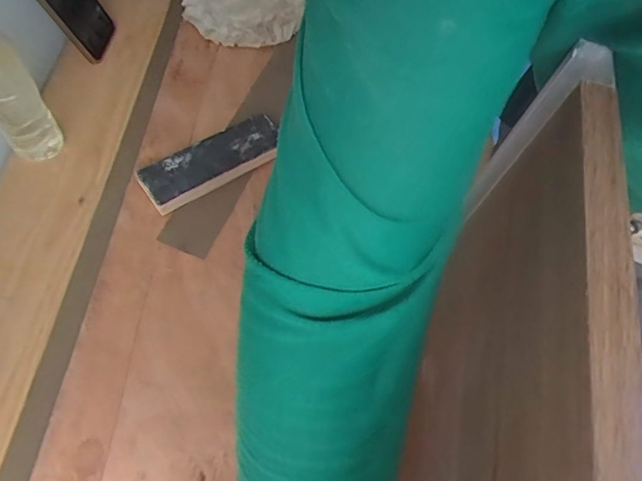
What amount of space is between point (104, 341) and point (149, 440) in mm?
109

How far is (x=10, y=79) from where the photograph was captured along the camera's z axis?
1.581 ft

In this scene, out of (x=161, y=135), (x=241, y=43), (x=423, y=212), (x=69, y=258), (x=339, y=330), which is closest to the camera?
(x=423, y=212)

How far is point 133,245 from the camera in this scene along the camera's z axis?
1.756 feet

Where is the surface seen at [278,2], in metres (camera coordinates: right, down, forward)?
(-0.064, -0.358, 0.715)

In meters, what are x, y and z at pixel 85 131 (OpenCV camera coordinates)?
(-0.302, -0.140, 0.610)

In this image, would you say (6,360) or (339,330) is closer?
(339,330)

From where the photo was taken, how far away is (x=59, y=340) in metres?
0.49

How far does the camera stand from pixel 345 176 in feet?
0.64

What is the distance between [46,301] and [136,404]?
154mm

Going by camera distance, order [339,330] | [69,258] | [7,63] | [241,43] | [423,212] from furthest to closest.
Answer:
[241,43] → [69,258] → [7,63] → [339,330] → [423,212]

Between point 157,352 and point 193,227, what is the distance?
151 mm

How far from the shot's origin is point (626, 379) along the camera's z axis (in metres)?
0.18

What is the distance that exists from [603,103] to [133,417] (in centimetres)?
45.1

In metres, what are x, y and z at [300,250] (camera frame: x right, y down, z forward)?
(-0.009, 0.004, 0.220)

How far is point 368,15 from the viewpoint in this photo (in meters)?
0.17

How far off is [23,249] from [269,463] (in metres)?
0.42

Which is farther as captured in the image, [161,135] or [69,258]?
[161,135]

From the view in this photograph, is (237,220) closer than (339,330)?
No

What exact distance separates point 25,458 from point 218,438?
0.620 feet

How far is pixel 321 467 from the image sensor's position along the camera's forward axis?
0.794 feet

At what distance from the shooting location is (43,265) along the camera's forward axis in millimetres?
520

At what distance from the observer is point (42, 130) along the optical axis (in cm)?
55.6
